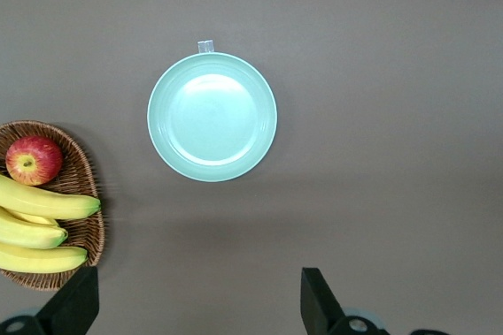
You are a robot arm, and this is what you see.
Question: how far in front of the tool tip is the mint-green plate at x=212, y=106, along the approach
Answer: 0.386m

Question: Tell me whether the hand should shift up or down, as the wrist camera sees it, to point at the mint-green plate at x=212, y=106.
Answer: Up

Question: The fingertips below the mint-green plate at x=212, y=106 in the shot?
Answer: Yes

